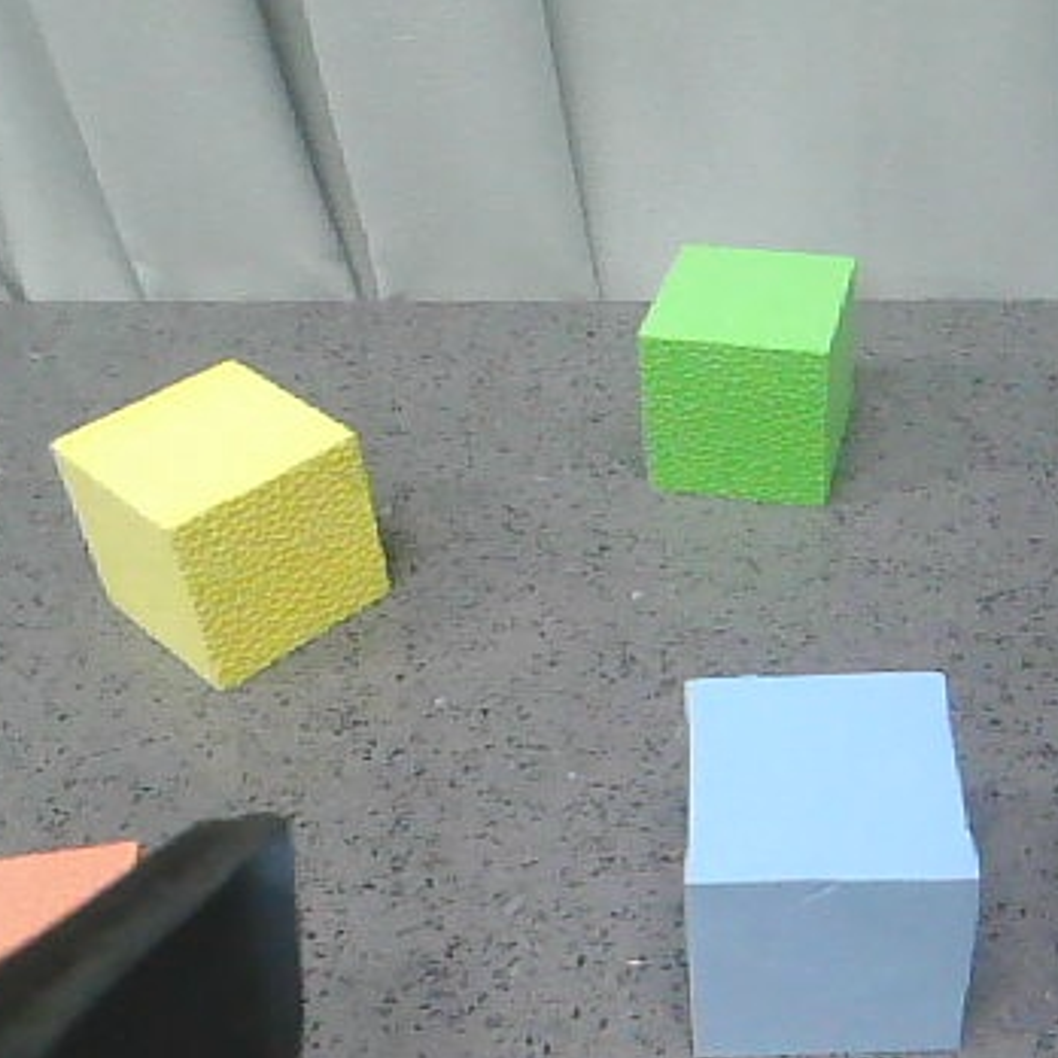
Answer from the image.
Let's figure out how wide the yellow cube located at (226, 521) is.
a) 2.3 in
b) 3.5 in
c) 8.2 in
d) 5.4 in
b)
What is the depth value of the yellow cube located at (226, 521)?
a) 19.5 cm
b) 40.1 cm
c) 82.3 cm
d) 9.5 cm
b)
